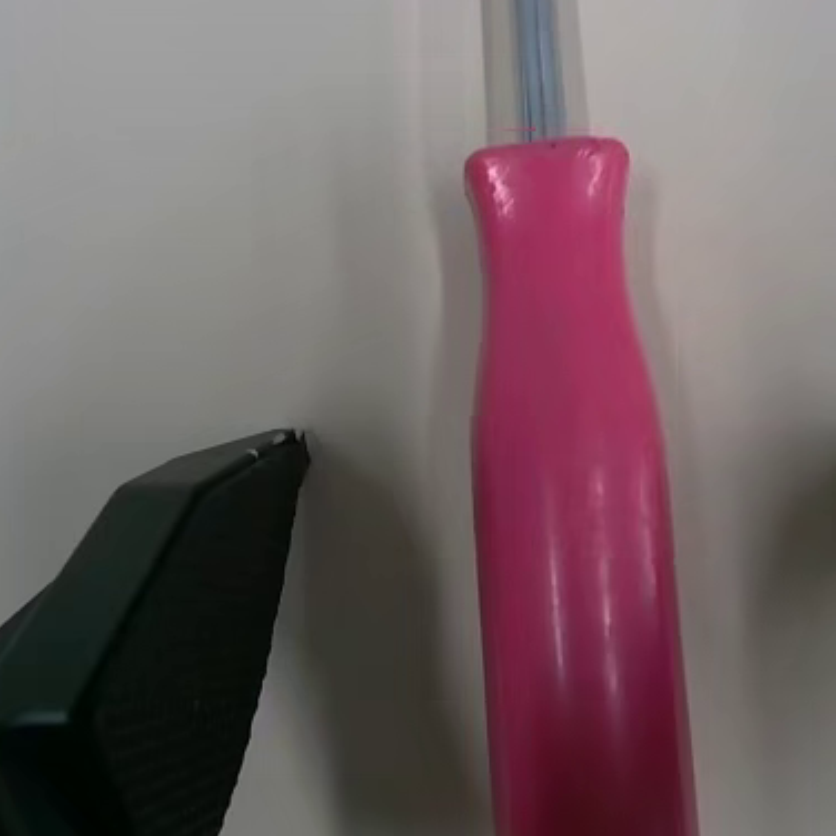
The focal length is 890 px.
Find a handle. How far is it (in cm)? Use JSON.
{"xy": [568, 583], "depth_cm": 8.1}
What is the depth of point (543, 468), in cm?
8.5
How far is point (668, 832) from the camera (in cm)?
7.8
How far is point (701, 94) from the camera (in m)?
0.10
